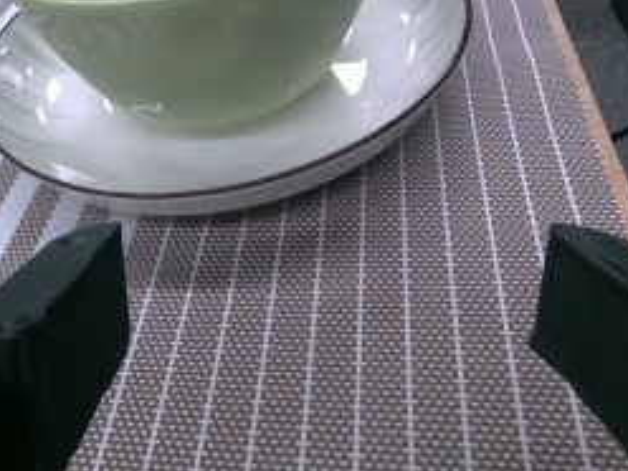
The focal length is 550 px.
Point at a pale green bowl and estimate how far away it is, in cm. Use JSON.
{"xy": [193, 8], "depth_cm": 13.5}
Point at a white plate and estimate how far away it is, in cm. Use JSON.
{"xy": [145, 165], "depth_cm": 19.5}
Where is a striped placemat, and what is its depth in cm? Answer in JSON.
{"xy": [335, 391], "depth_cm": 14.1}
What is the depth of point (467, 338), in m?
0.146
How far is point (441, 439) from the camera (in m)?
0.130
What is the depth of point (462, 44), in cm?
17.4
